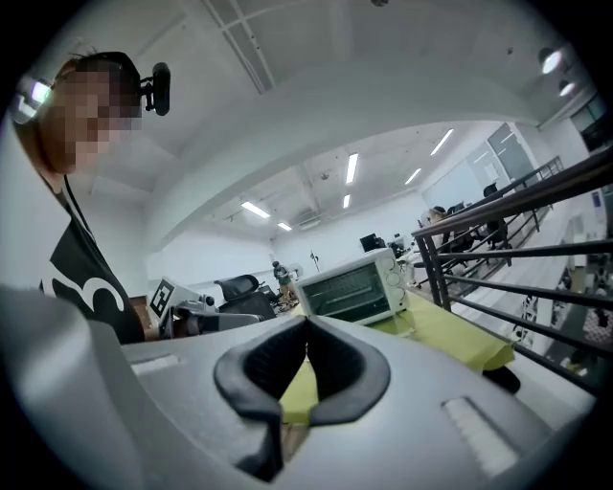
- Let me know the depth of the oven at (350, 286).
- ~0.58 metres
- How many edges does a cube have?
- A cube has 12 edges.
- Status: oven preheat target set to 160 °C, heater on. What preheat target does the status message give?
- The preheat target is 160 °C.
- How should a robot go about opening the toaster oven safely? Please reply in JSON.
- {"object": "toaster oven", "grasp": "door handle", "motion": "pull gently and follow the door's swing", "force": "light", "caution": "check that it is cool and avoid knocking the glass"}
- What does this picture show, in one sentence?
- It shows a gripper's view of a white toaster oven on a covered table in a bright indoor workspace, with a person standing at the left.
- what depth is the point at (306, 214) at
- ~5.45 metres
- Tell me how far into the scene the point at (314, 324) sits, measured from the camera.
- ~0.10 metres
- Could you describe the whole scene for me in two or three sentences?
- A fisheye view looks past a gripper with dark, curved fingers towards a white toaster oven on a table with a yellow-green cover. A person with a blurred face and a device on their head stands at the left, and a dark metal railing runs along the right. Behind them is a bright white room with ceiling lights, office chairs and at least one other person in the distance.
- If I drew a straight line from the oven at (350, 286) to the point at (380, 144), how long would it be?
- ~4.18 metres
